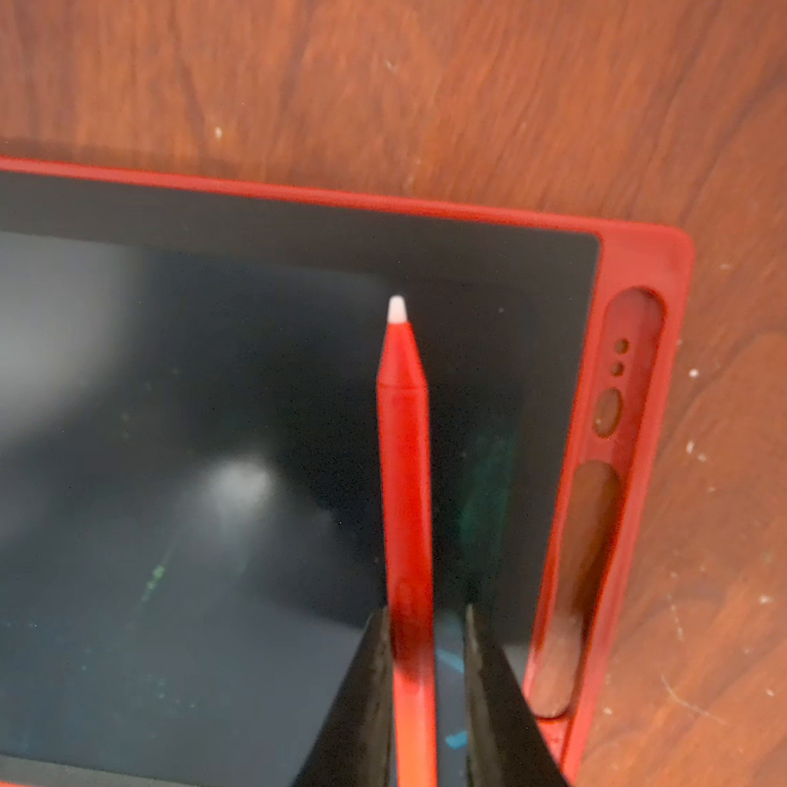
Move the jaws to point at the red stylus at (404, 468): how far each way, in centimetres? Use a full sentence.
Getting the TCP in line with the red stylus at (404, 468) takes 0.6 centimetres to the left and 3.9 centimetres up.
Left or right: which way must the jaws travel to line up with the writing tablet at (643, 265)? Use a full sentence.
Relative to the end effector, the writing tablet at (643, 265) falls on the right.
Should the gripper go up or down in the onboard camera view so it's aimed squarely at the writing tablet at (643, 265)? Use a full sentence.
In the gripper's camera frame, the direction toward the writing tablet at (643, 265) is up.
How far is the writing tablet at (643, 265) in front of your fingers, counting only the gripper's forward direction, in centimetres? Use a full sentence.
Depth-wise, along the approach, the writing tablet at (643, 265) lies in front of the fingers by 1.5 centimetres.
